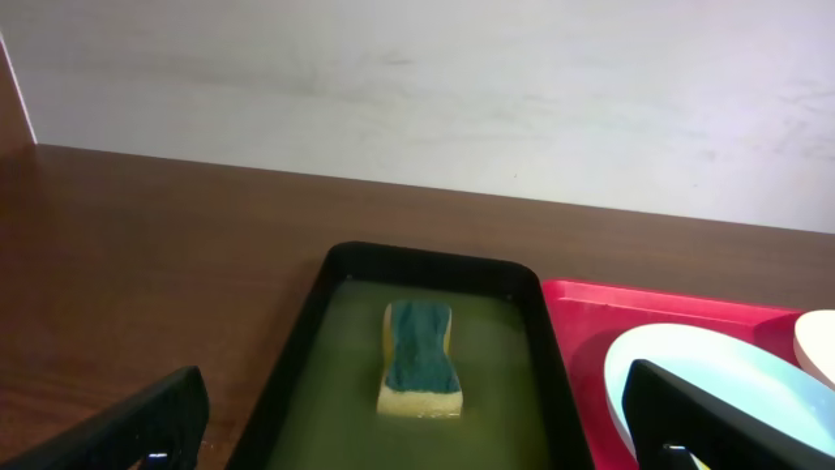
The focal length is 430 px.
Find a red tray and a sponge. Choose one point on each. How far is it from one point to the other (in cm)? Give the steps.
Red tray: pixel (595, 308), depth ≈ 40.8 cm
Sponge: pixel (422, 393), depth ≈ 27.3 cm
Gap across the image ≈ 17.2 cm
Depth gap = 40.8 − 27.3 = 13.5 cm
Straight-line distance = √(gap across the image² + depth gap²) = √(17.2² + 13.5²) = 21.9 cm
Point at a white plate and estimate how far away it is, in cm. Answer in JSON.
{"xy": [726, 366], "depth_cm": 35.1}
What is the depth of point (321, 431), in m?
0.265
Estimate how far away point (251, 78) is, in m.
0.565
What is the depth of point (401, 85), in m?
0.563
